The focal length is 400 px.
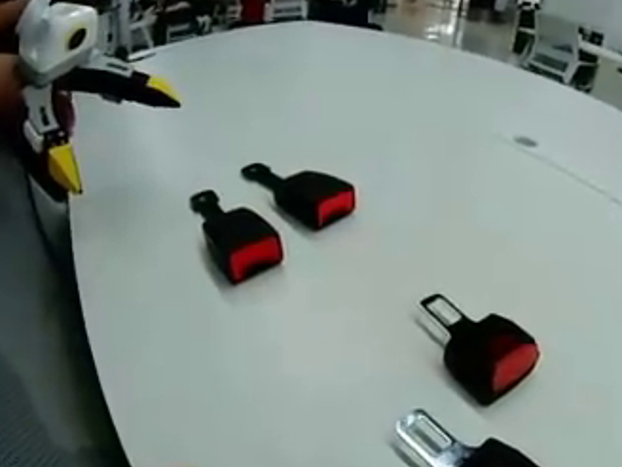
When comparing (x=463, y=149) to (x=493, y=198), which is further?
(x=463, y=149)

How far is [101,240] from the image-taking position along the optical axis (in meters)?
0.41

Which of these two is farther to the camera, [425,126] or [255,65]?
[255,65]

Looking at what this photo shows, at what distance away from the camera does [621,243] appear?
1.262ft

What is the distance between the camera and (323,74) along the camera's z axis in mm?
922

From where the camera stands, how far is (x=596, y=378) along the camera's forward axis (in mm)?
231

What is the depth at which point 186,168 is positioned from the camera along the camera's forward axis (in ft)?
1.77

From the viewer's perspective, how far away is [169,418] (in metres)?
0.23

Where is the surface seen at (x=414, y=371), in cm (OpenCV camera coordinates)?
(6.8, 9.2, 25.4)

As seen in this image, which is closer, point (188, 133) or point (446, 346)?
point (446, 346)

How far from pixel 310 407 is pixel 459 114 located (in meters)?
0.67

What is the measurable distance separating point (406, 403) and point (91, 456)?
0.22 meters

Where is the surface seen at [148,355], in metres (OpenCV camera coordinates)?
(-0.126, 0.083, 0.278)

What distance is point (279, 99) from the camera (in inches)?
30.60

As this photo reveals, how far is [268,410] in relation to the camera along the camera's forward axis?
23.5cm

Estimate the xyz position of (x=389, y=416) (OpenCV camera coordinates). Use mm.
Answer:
(46, 112, 226)

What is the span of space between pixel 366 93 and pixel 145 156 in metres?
0.46

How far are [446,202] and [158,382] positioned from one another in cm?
35.2

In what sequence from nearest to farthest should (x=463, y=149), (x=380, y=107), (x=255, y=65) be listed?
(x=463, y=149) → (x=380, y=107) → (x=255, y=65)

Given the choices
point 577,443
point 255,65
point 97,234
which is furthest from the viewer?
point 255,65

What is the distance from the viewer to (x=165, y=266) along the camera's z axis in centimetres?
36.4

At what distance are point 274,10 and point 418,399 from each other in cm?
461.6

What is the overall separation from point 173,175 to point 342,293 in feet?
1.05
